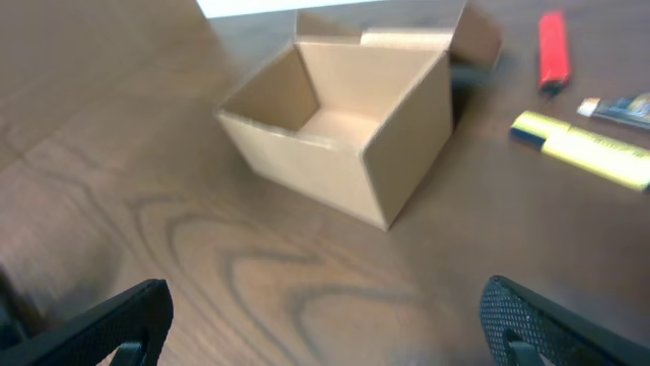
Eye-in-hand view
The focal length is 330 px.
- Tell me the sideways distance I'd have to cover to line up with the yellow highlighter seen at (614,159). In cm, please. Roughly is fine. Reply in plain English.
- Best guess: 23 cm right.
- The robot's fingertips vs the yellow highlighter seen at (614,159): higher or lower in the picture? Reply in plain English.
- In the picture, the robot's fingertips appear lower than the yellow highlighter seen at (614,159).
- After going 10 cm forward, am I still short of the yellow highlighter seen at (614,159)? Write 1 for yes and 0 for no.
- 1
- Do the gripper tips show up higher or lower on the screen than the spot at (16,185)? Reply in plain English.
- In the camera image, the gripper tips appear lower than the spot at (16,185).
